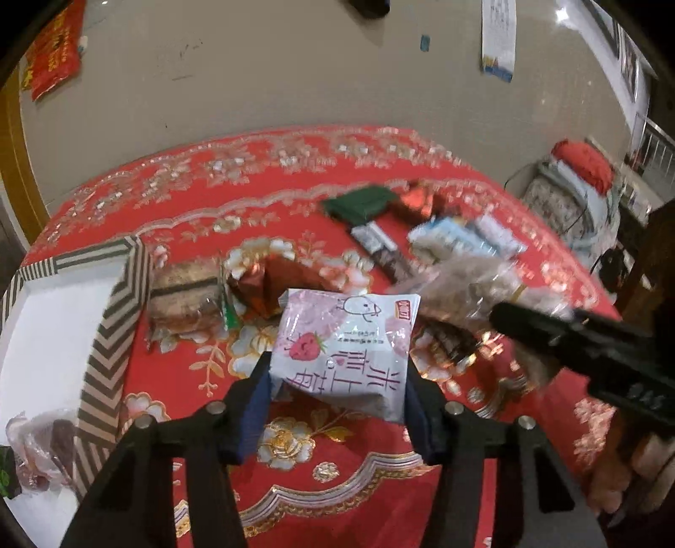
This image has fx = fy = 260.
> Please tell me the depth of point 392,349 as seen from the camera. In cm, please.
The camera is 10.1 cm from point 392,349.
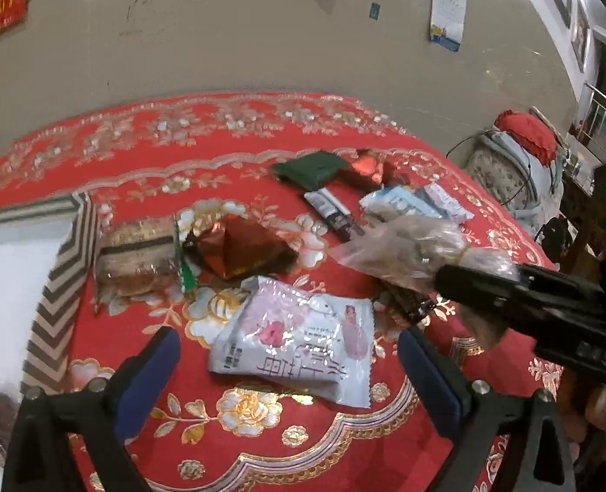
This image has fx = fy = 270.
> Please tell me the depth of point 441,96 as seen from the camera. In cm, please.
The camera is 74.7 cm from point 441,96.
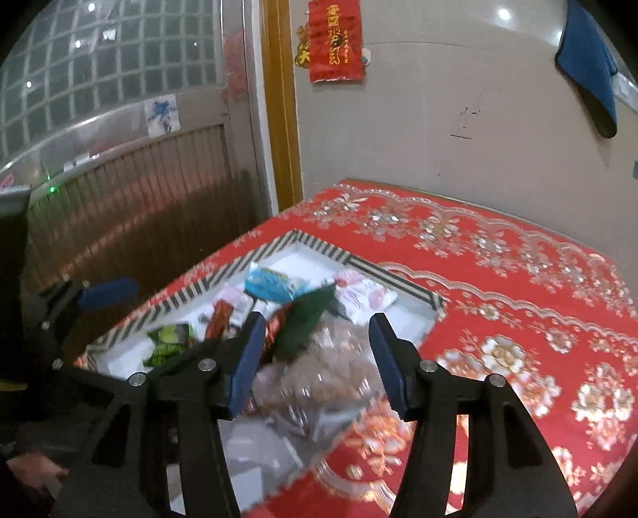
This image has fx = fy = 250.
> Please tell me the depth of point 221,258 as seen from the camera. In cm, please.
The camera is 36.3 cm from point 221,258.
